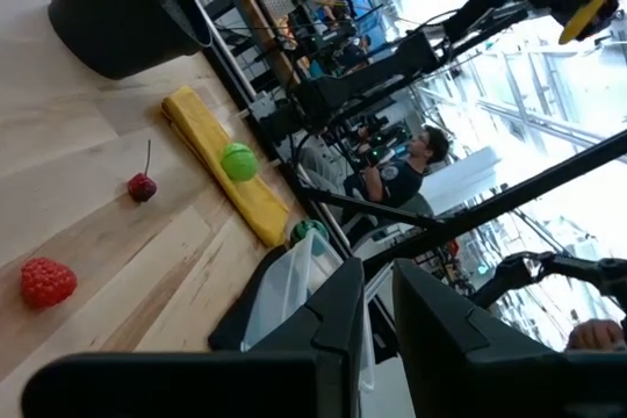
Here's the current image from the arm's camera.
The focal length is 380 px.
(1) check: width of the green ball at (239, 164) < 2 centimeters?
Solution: Nope
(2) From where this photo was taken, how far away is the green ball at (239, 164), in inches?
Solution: Approximately 19.5 inches
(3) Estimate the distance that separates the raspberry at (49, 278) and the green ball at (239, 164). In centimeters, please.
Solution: Approximately 30.8 centimeters
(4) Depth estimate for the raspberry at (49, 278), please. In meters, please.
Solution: Approximately 0.204 meters
